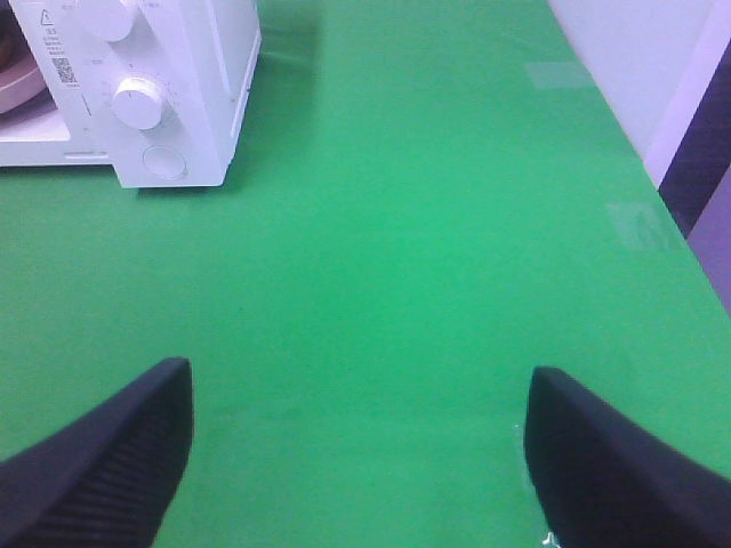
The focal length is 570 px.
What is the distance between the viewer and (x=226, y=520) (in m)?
0.329

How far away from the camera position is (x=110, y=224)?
1.645 feet

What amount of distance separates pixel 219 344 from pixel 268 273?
73 mm

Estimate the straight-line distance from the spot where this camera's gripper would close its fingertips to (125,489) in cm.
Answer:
5.0

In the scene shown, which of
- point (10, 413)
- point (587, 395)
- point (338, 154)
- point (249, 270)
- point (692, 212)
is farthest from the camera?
point (692, 212)

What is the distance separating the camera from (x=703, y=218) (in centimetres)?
126.3

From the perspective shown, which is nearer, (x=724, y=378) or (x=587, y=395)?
(x=587, y=395)

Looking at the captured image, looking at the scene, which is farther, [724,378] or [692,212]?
[692,212]

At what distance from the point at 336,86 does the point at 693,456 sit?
49.7 centimetres

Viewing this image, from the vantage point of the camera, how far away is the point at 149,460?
0.095 m

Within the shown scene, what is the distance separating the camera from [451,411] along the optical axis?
37.3 cm

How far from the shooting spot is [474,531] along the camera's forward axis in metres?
0.322

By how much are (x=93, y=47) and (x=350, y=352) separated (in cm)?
28.8

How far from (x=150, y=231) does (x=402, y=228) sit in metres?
0.218

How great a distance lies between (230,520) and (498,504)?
0.506 feet

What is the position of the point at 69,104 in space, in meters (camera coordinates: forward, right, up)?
(0.452, -0.232, 0.116)

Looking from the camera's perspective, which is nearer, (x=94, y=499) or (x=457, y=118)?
(x=94, y=499)

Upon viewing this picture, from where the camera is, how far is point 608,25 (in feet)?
2.054

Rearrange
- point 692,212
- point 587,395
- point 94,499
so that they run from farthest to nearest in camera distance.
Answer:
point 692,212 → point 587,395 → point 94,499

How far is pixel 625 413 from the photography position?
370mm

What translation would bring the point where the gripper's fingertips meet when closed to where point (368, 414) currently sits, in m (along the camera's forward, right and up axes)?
(0.252, 0.002, -0.075)

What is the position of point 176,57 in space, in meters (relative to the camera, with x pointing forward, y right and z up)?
(0.424, -0.139, 0.144)

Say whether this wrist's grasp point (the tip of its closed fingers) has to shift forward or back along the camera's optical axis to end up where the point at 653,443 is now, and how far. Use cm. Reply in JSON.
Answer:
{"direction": "back", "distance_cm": 3.3}

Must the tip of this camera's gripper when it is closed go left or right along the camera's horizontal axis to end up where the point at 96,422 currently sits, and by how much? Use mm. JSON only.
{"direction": "left", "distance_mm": 41}

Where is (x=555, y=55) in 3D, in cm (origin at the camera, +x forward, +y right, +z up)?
(69.8, 23.1, 23.9)

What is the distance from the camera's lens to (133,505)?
90 millimetres

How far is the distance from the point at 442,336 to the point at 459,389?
0.145 ft
